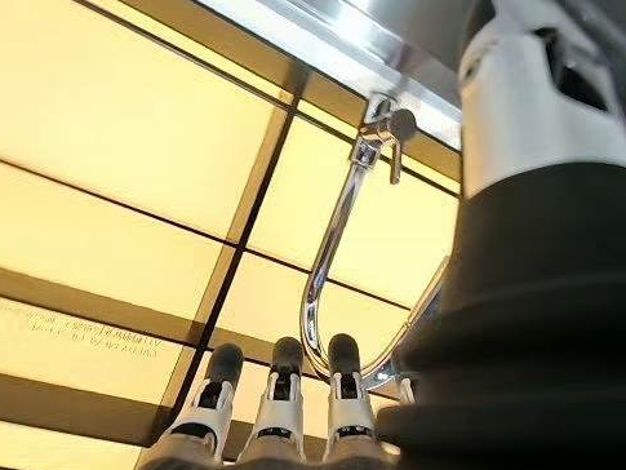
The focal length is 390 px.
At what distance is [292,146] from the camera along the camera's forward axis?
0.582m

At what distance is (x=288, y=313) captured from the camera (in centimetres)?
61.6

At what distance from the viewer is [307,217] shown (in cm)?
60.2

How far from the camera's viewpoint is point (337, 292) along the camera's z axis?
64.5 centimetres

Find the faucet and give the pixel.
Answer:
[329, 245]
